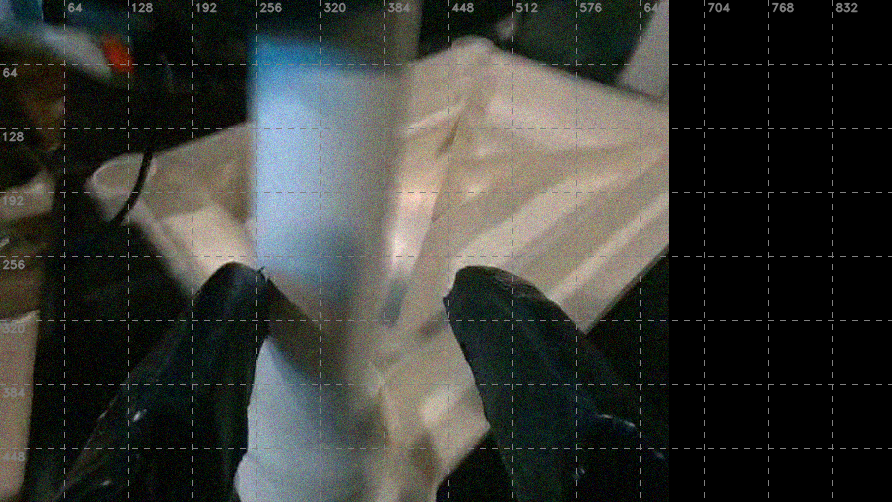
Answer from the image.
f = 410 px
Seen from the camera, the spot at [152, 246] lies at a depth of 324 mm.
